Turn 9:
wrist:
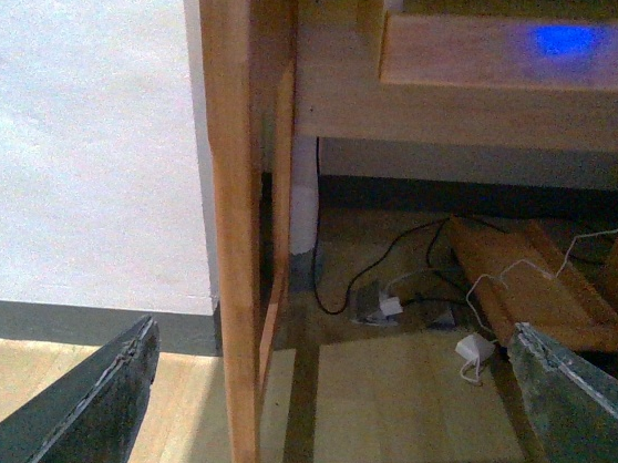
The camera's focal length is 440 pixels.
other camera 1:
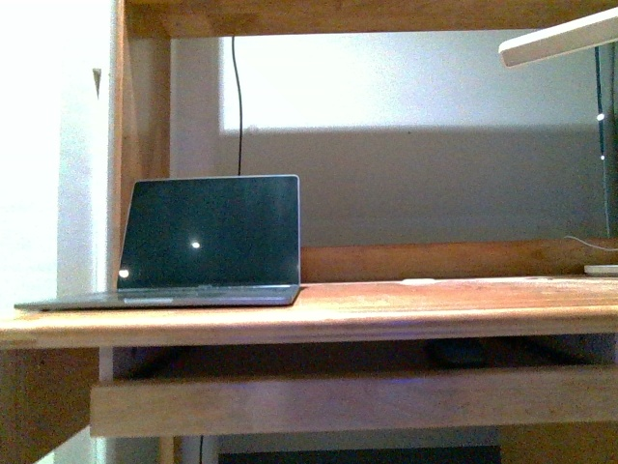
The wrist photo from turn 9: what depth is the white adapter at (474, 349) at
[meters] 0.966
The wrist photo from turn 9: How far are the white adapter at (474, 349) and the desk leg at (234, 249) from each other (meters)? 0.735
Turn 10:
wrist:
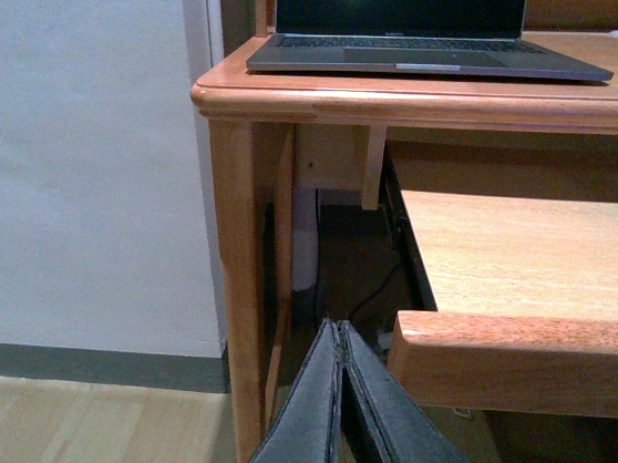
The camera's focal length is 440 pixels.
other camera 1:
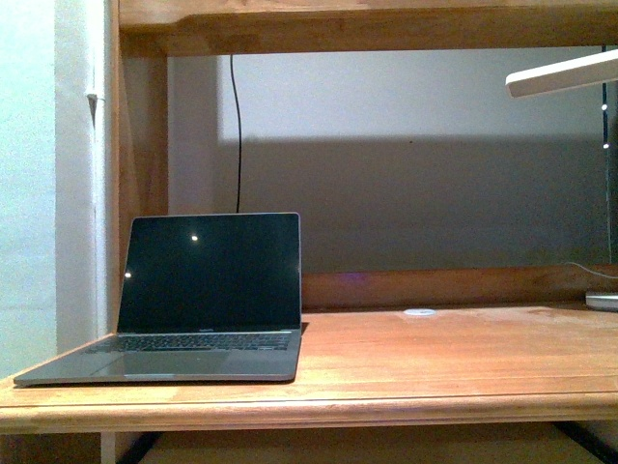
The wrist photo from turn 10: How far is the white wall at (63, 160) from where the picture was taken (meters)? 0.679
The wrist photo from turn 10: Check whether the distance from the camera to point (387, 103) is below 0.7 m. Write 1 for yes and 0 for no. 1
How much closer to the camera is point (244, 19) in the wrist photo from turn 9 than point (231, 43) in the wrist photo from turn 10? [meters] 0.378
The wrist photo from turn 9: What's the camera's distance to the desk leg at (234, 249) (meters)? 0.422
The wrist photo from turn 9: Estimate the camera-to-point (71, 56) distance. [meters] 0.605
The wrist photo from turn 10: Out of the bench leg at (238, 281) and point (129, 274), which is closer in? bench leg at (238, 281)
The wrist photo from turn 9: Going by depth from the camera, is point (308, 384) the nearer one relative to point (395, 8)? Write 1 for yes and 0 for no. 0
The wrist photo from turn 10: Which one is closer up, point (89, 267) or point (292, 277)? point (89, 267)
